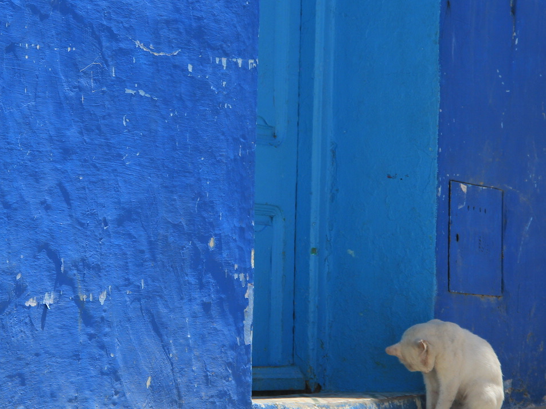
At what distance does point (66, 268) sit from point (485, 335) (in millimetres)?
4139

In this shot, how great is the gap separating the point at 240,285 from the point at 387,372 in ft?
7.18

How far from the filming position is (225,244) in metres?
7.38

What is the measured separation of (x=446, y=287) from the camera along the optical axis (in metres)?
9.54

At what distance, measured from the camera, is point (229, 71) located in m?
7.46

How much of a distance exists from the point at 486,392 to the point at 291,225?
1406 millimetres

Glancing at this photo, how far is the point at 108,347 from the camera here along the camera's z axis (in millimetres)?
6608

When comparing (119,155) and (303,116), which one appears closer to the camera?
(119,155)

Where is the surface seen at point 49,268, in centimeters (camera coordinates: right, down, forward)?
(-78, 22, 631)

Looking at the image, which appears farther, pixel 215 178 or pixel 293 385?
pixel 293 385

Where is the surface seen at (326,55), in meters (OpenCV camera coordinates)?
(0.29, -0.81, 9.84)

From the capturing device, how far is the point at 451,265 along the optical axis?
960 cm

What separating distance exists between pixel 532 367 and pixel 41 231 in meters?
5.06

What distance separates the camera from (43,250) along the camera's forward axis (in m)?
6.28

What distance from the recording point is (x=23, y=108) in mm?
6210

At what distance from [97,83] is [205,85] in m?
0.75

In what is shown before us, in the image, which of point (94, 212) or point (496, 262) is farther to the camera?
point (496, 262)

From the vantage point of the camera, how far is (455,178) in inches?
380

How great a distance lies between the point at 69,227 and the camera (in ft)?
21.1

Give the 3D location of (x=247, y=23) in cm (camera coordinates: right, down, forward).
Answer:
(-11, -76, 763)

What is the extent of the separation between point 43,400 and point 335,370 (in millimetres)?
3571

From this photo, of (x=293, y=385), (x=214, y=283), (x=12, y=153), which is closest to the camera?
(x=12, y=153)

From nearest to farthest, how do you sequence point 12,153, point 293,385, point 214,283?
point 12,153
point 214,283
point 293,385
